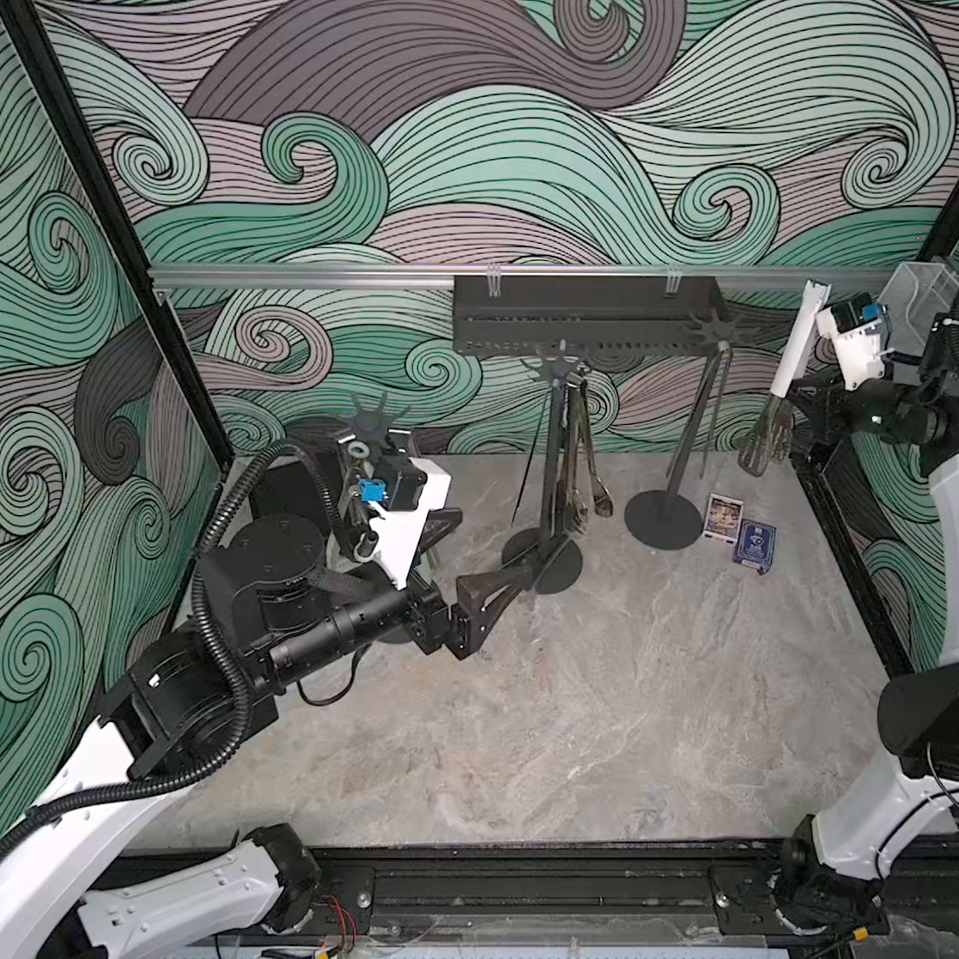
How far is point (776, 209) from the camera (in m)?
0.908
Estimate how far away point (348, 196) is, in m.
0.900
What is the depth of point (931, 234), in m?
0.936
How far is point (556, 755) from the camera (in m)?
0.865
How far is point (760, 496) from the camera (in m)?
1.177
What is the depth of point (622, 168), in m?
0.866
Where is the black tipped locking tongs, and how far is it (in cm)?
(576, 394), 75.3 cm
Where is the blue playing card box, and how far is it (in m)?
(755, 545), 1.077 m
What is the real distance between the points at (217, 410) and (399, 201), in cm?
55.2
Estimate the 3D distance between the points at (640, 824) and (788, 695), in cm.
30.1
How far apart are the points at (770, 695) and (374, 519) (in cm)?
74.0
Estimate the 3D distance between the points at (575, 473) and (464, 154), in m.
0.466
